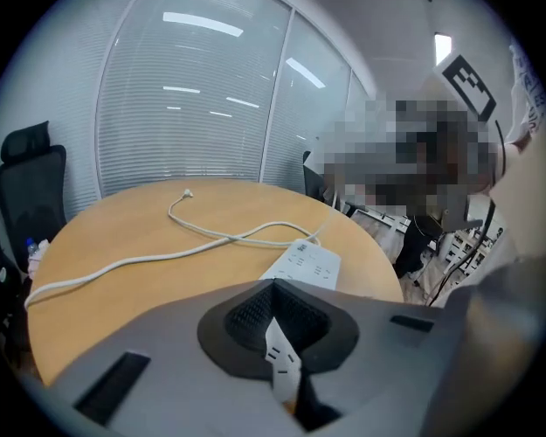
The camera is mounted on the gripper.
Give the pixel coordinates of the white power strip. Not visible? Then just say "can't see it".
[305, 264]

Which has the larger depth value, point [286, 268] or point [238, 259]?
point [238, 259]

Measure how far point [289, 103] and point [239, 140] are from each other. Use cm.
51.9

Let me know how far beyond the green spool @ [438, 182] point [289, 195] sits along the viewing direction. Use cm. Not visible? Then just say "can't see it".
can't see it

